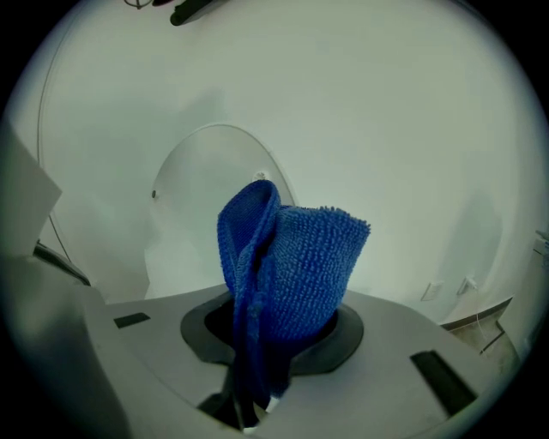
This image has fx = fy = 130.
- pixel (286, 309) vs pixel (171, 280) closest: pixel (286, 309)
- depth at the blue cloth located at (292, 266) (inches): 1.9
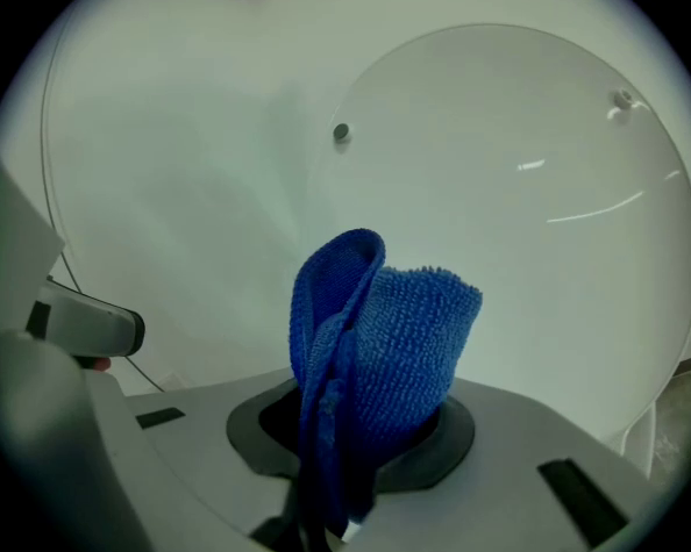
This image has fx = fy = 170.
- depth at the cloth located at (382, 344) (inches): 2.0
